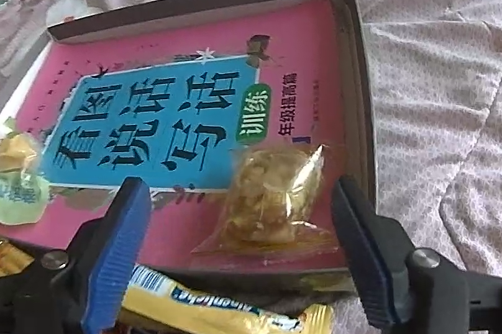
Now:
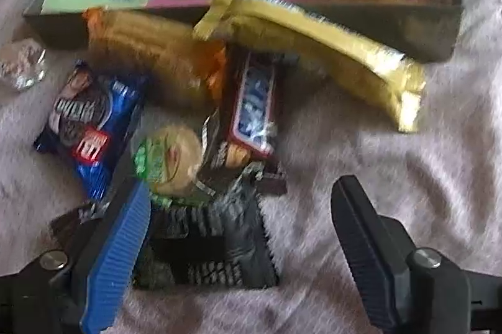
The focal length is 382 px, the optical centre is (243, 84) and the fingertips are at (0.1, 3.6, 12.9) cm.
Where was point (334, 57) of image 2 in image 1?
out of view
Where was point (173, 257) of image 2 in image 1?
out of view
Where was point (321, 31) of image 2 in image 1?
[192, 319]
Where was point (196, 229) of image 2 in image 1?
out of view
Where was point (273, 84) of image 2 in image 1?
out of view
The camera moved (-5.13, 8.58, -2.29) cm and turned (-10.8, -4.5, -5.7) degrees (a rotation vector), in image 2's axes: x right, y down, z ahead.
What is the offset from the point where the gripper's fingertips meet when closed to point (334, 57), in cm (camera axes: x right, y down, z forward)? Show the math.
Same point in image 1: out of view, so can't triangulate
Estimated depth ≈ 16.5 cm
Right of the camera = (x - centre x) * depth / focal length = (334 - 243) * 16.5 / 382 = 3.9 cm
Down from the camera = (y - centre y) * depth / focal length = (57 - 84) * 16.5 / 382 = -1.2 cm
From the fingertips = (right, down, depth) - fingertips = (3.9, -1.2, 16.5) - (0.1, 3.6, 12.9) = (3.8, -4.8, 3.6) cm
Would closing now pinch that exact spot? no
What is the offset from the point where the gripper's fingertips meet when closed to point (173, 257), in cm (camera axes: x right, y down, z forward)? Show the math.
Same point in image 1: out of view, so can't triangulate
Estimated depth ≈ 14.4 cm
Right of the camera ≈ -2.9 cm
Down from the camera ≈ 7.1 cm
From the fingertips = (right, down, depth) - fingertips = (-2.9, 7.1, 14.4) - (0.1, 3.6, 12.9) = (-3.0, 3.5, 1.5) cm
Would closing now pinch that exact spot? no
